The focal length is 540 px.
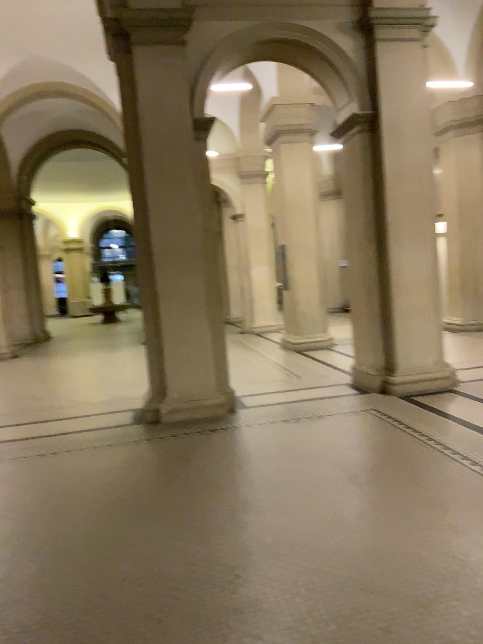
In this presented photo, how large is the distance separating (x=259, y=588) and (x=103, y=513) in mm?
1410

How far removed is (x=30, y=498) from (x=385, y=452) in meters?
2.71

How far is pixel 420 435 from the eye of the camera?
459cm

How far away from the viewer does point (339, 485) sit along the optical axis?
144 inches

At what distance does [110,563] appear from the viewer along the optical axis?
2.87 m

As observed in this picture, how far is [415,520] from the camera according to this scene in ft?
10.1

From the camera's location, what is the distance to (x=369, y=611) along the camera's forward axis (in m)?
2.29

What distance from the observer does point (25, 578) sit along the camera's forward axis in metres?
2.80

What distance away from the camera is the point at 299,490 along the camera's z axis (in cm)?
364

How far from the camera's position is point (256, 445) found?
4695 mm

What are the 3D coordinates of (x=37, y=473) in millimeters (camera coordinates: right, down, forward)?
(-1682, 1312, 4449)

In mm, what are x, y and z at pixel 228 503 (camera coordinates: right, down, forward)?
(-76, 1240, 3531)

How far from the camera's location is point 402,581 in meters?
2.49

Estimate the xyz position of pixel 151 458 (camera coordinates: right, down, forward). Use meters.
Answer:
(-0.76, 1.22, 4.58)
